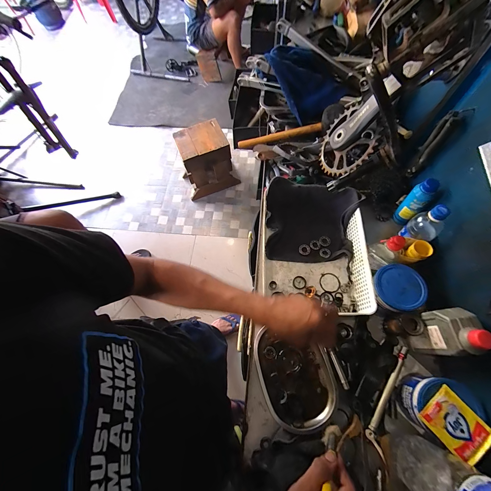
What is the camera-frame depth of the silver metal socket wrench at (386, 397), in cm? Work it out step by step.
Edges: (405, 347), (368, 438)
Actual size across the view ~ 21.0 cm
Size in pixels = sqrt((405 - 368)**2 + (438 - 347)**2) = 98 px
Focal length ~ 230 px
Depth = focal length * actual size / size in pixels = 230 * 21.0 / 98 = 49.3 cm
